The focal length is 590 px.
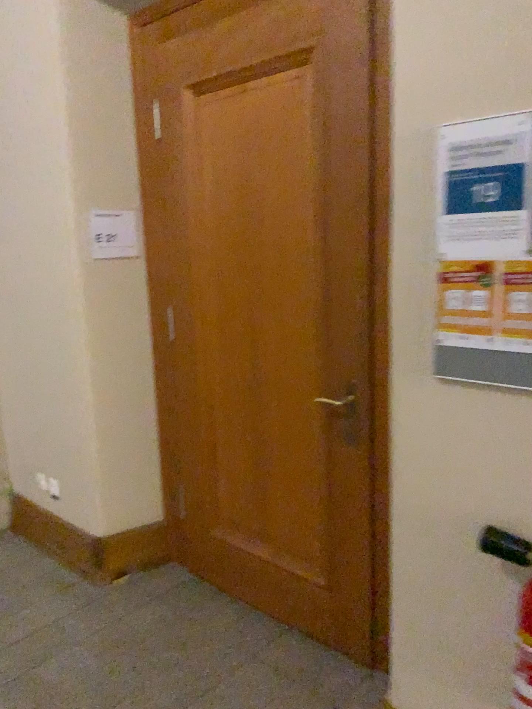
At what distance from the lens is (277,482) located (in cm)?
240

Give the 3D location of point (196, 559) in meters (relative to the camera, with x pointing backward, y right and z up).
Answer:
(-2.84, -0.33, -1.03)

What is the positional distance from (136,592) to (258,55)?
2.31 m

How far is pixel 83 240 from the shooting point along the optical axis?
2566 mm

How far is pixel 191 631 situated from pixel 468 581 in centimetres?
133

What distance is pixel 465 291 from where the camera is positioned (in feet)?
4.52

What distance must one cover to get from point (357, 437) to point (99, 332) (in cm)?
128

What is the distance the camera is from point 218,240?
2.41 meters

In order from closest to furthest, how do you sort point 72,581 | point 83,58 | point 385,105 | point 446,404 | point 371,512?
point 446,404 → point 385,105 → point 371,512 → point 83,58 → point 72,581

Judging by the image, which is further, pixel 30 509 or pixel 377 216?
pixel 30 509

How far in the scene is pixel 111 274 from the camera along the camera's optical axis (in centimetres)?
264

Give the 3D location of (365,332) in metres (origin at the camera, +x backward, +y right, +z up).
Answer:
(-1.98, 0.34, 0.05)

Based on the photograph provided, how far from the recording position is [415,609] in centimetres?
165

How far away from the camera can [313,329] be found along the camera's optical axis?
2.15 metres

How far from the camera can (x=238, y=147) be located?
226cm

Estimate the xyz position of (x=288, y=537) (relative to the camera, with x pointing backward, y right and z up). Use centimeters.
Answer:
(-240, 10, -78)

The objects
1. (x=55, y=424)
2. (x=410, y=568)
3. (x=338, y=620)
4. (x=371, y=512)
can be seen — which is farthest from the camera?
(x=55, y=424)

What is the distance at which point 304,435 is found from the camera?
2.25m

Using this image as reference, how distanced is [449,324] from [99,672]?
1.81m

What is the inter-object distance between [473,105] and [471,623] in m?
1.28

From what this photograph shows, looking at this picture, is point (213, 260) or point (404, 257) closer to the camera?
point (404, 257)

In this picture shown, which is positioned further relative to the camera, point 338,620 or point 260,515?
point 260,515

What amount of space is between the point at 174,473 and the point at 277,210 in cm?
140
